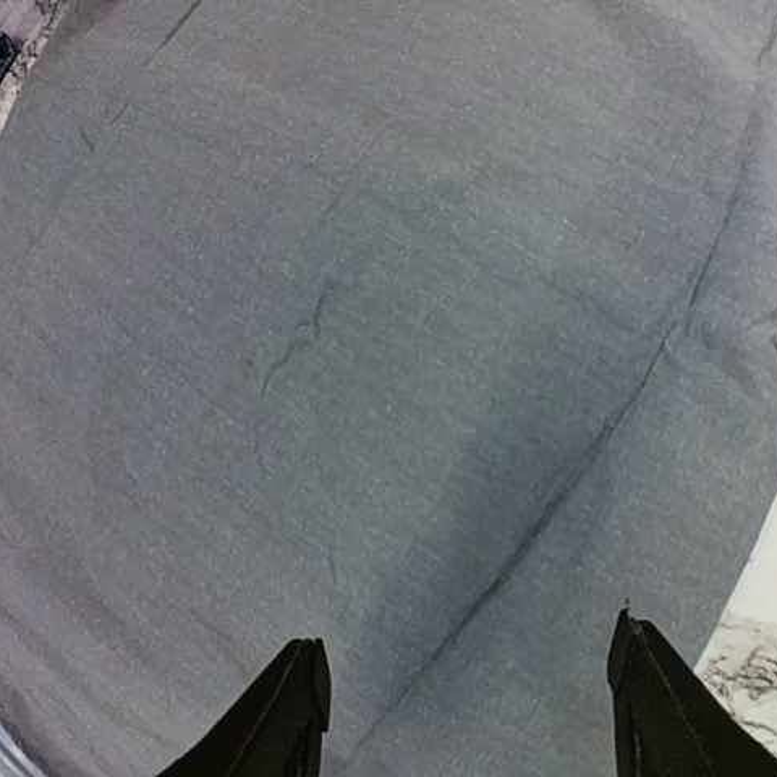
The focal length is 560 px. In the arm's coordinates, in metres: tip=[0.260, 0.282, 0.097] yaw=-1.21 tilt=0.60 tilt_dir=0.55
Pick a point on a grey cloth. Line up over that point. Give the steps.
Grey cloth: pixel (374, 324)
Going straight down, the gripper lands at: (486, 575)
Gap right in the image ~ -0.037 m
Gap up in the image ~ 0.084 m
Image right, in the arm's axes = (cos(yaw), sin(yaw)) = (cos(-1.21), sin(-1.21)) = (0.353, -0.936)
Image up, in the arm's axes = (-sin(yaw), cos(yaw)) = (0.936, 0.353)
Move = gap right * image right + gap up * image up = -0.037 * (0.353, -0.936) + 0.084 * (0.936, 0.353) = (0.066, 0.064) m
Goal = tip + move = (0.260, 0.282) + (0.066, 0.064) = (0.326, 0.346) m
Distance to move = sqrt(0.066**2 + 0.064**2) = 0.092 m
Lined up already (within 0.02 m)? 0.092 >= 0.02, so no
